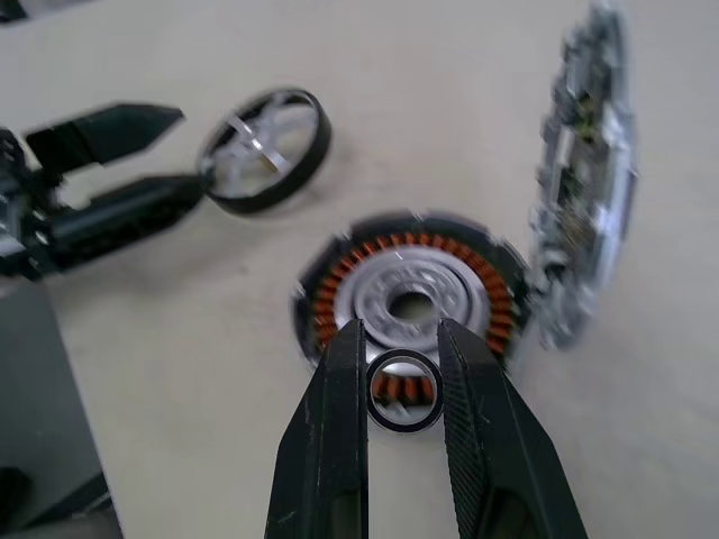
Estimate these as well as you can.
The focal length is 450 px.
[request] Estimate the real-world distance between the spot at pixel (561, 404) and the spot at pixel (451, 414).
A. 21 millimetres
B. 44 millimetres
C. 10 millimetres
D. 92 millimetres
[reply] D.
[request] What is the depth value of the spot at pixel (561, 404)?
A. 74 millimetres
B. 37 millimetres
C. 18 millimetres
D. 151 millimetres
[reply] D.
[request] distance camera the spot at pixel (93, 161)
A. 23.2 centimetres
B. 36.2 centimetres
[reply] A.
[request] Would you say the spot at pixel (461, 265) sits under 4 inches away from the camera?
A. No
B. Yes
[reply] A.
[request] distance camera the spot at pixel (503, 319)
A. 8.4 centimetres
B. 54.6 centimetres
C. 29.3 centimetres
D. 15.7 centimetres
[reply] D.
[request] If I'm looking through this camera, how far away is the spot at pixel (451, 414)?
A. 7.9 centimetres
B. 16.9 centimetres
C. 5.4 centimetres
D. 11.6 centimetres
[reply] A.
